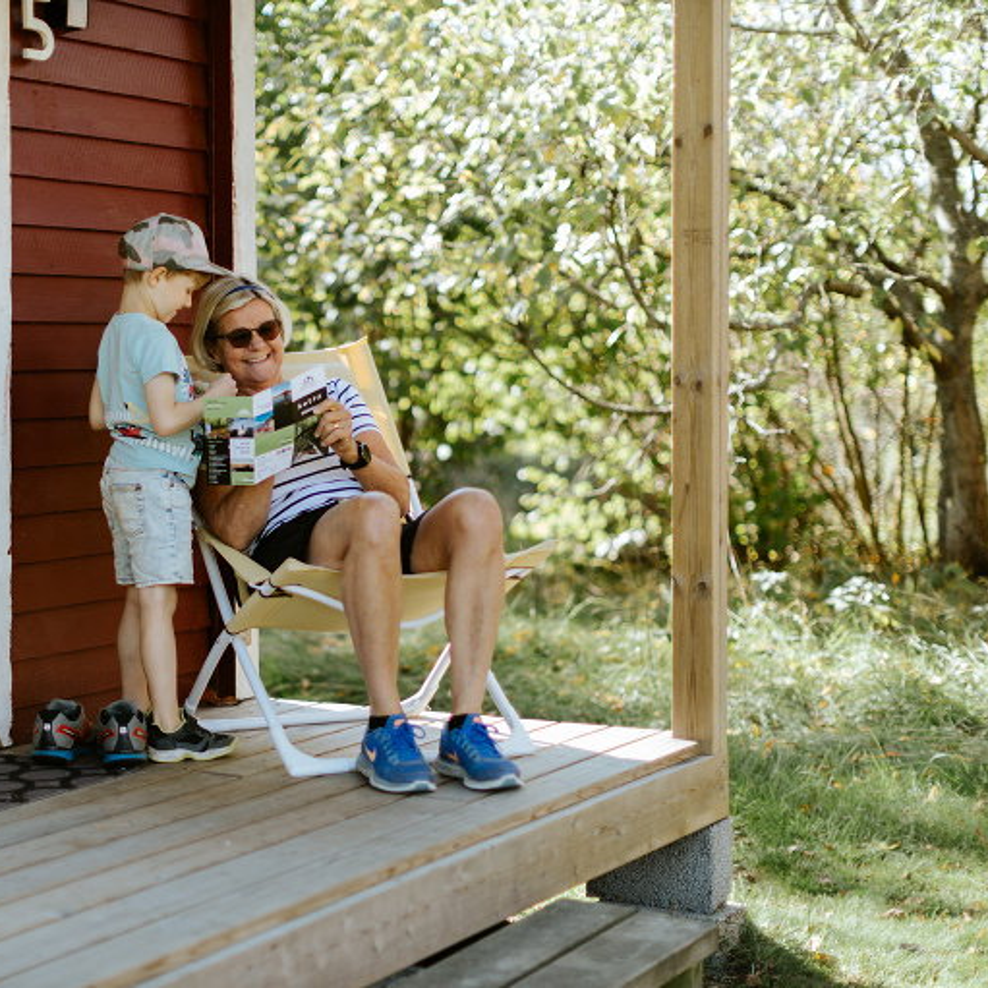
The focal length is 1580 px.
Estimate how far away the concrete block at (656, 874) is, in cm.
365.4
